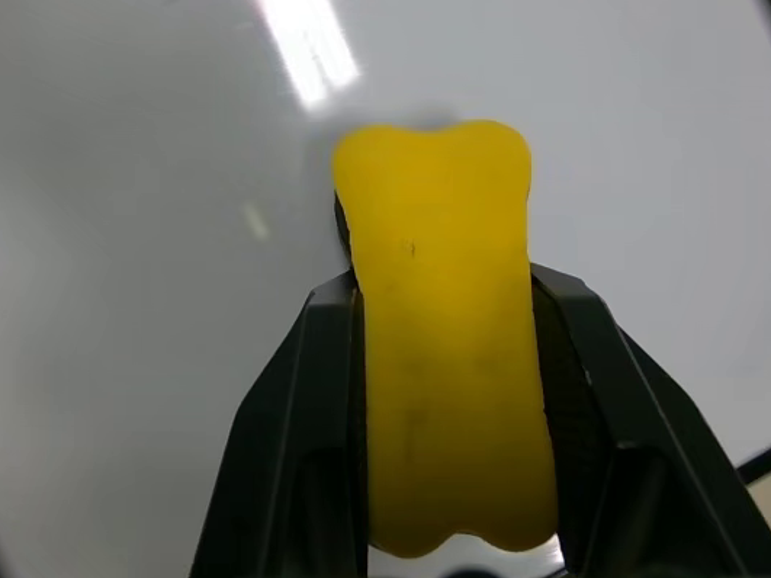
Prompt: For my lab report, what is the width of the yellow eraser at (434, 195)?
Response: 2.4 cm.

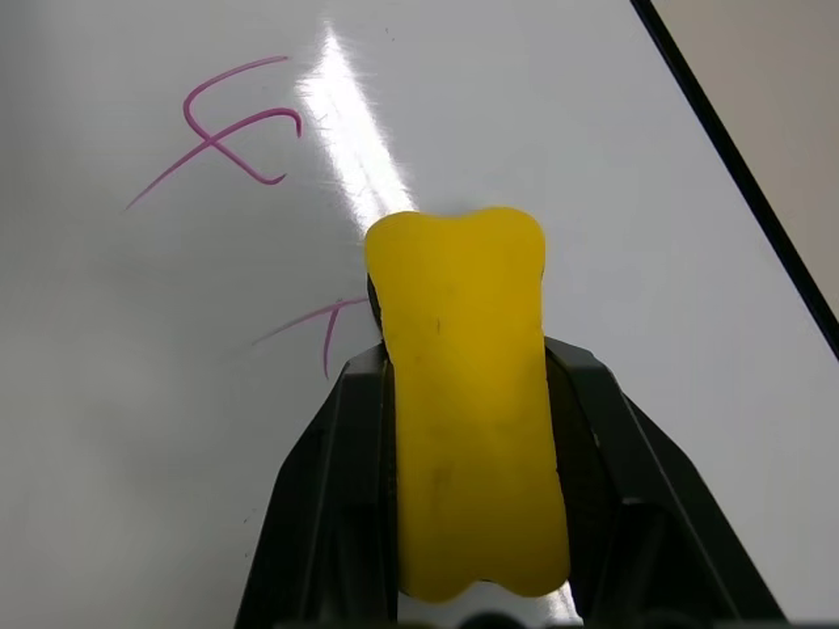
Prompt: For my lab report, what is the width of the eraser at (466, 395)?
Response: 2.4 cm.

